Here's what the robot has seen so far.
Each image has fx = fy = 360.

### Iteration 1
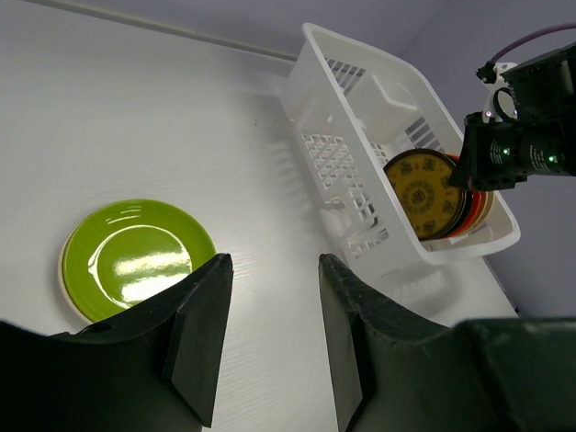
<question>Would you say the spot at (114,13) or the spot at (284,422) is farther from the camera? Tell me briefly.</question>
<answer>The spot at (114,13), I'd say.</answer>

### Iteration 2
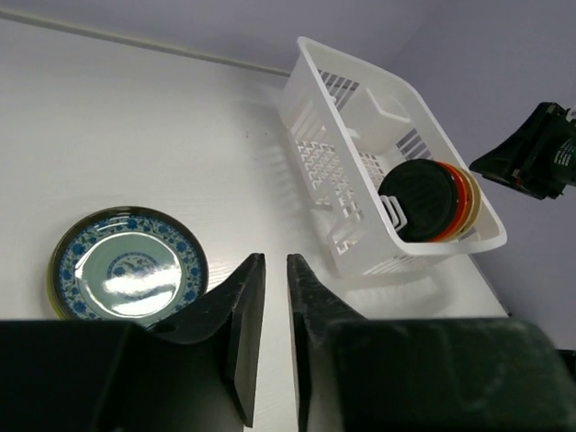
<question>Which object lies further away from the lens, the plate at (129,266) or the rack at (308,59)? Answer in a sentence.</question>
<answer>The rack lies farther out.</answer>
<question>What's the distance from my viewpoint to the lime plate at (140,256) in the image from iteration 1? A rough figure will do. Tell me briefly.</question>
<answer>Roughly 385 millimeters.</answer>

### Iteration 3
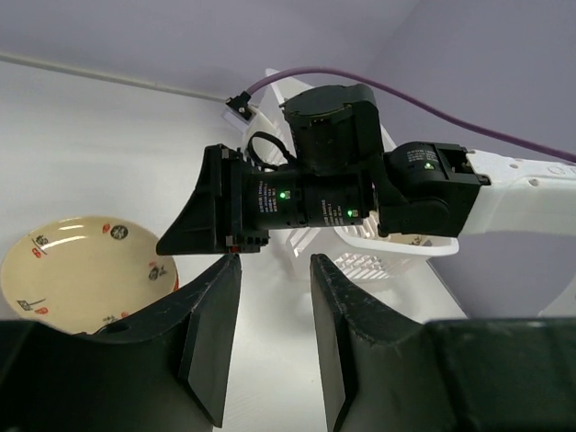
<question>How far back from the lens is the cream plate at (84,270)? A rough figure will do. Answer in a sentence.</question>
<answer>It's about 384 millimeters away.</answer>
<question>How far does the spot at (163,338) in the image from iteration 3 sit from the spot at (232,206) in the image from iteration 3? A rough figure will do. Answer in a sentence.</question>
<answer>My estimate is 254 millimeters.</answer>
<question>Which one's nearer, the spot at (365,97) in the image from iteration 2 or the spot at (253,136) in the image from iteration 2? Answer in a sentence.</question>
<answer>The spot at (253,136) in the image from iteration 2 sits closer.</answer>

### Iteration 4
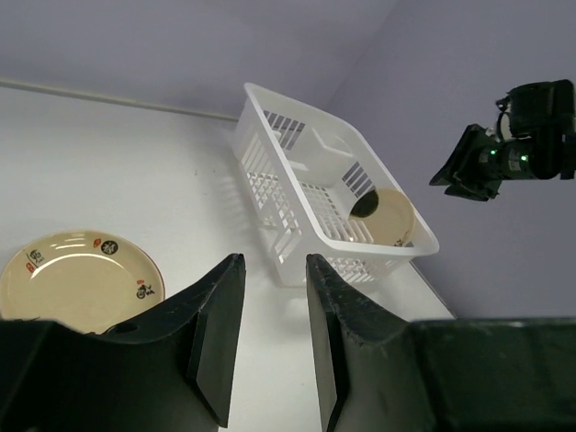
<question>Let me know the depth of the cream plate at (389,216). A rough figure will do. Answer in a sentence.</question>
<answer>That's 732 millimeters.</answer>
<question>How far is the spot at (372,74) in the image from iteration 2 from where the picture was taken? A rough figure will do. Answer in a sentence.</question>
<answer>The depth is 727 millimeters.</answer>
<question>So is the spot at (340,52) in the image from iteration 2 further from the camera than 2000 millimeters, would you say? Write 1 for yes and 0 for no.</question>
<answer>0</answer>
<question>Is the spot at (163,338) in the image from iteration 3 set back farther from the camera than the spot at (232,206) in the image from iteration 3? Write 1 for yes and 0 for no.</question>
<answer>0</answer>
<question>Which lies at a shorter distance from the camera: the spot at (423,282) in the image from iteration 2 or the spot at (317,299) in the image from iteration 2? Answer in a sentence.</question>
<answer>The closer one is the spot at (317,299) in the image from iteration 2.</answer>
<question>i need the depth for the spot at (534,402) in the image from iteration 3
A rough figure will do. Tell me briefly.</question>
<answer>29 millimeters or so.</answer>
